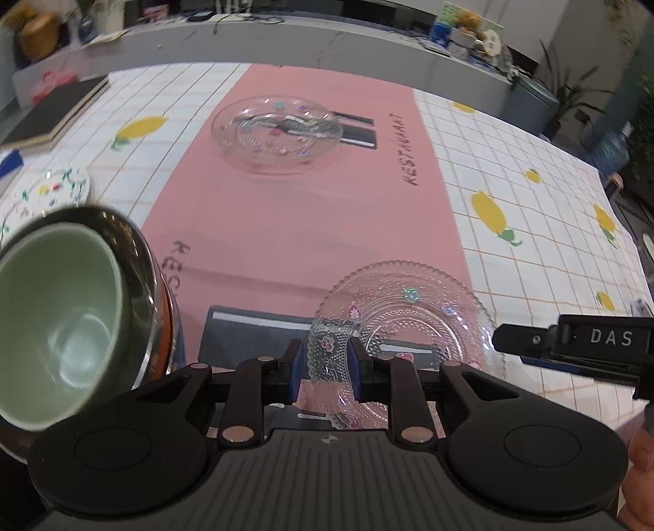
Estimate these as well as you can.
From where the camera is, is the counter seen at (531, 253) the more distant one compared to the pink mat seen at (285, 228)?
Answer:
Yes
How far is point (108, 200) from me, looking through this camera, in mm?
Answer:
Roughly 242mm
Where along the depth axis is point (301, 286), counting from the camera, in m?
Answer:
Roughly 0.229m
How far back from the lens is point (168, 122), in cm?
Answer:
Roughly 32.1cm
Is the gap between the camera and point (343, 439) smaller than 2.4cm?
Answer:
No
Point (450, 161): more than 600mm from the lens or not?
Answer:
No
